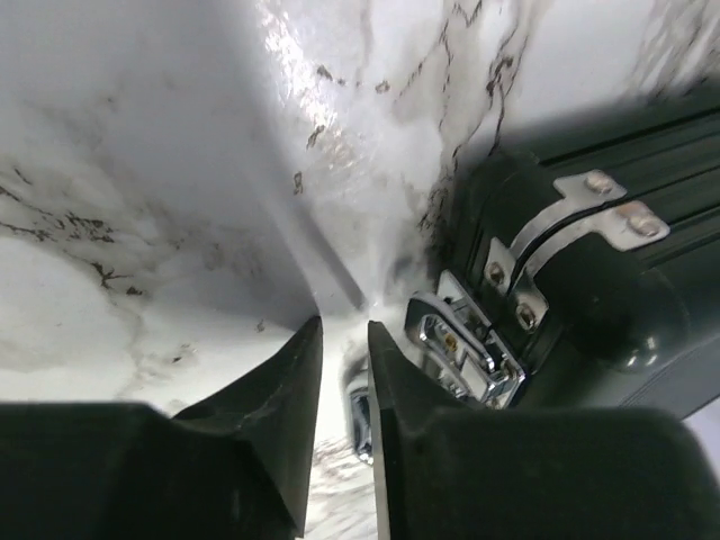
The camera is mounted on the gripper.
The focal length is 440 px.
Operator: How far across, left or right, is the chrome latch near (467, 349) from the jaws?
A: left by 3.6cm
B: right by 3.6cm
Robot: B
